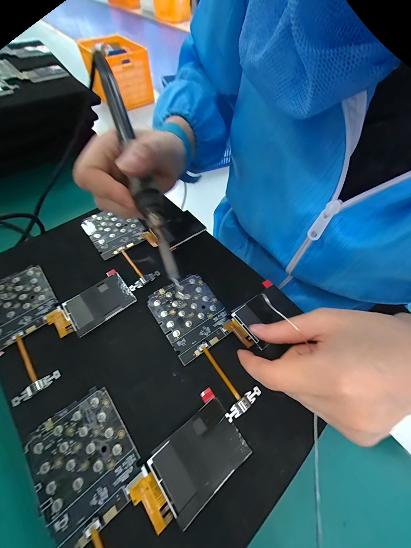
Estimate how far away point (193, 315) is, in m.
0.207
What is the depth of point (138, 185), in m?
0.154
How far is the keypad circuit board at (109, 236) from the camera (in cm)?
26.8
